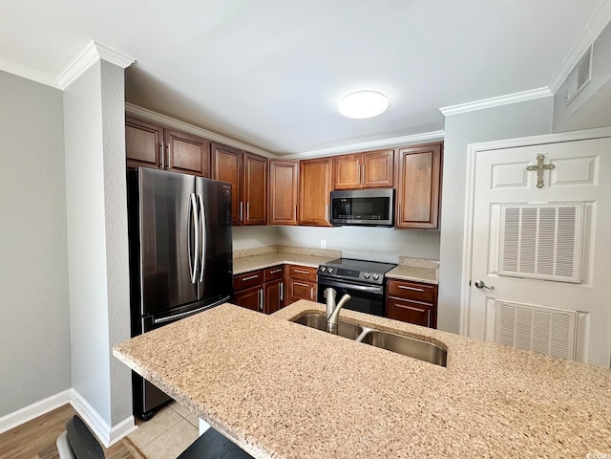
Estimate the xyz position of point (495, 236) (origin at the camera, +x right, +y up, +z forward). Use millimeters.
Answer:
(1530, -58, 2039)

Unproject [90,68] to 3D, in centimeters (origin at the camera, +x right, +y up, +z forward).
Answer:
(-135, 101, 159)

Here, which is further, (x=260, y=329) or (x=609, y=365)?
(x=609, y=365)

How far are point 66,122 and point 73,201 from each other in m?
0.59

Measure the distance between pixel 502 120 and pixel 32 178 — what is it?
11.6ft

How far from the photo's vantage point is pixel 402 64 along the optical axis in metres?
1.60

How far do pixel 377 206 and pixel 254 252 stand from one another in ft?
6.17

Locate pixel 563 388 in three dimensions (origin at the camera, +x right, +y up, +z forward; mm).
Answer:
(767, -472, 750)

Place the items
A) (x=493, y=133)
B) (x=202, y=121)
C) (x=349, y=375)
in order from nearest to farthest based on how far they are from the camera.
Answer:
(x=349, y=375), (x=493, y=133), (x=202, y=121)

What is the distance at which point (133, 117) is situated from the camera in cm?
199

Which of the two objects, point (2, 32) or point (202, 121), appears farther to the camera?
point (202, 121)

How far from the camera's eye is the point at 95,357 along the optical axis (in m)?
1.72

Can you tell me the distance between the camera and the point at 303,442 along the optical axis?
22.0 inches

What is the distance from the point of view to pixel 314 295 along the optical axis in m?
3.11

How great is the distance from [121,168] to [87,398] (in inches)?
66.8

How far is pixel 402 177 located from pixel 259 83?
1721 millimetres

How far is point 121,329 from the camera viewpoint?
64.2 inches

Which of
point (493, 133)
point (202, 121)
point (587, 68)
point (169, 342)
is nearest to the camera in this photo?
point (169, 342)

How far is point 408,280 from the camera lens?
8.30 ft

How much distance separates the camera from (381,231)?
10.7 ft

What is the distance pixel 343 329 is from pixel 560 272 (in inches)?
68.2

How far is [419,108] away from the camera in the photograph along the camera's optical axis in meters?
2.20

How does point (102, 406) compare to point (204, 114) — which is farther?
point (204, 114)
